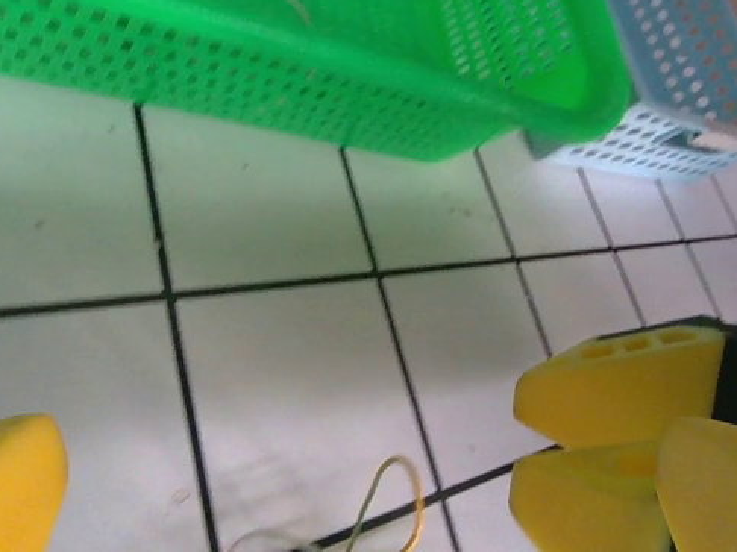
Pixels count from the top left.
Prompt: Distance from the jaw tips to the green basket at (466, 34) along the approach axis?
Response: 0.302 m.

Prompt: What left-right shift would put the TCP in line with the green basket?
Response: Right: 0.066 m.

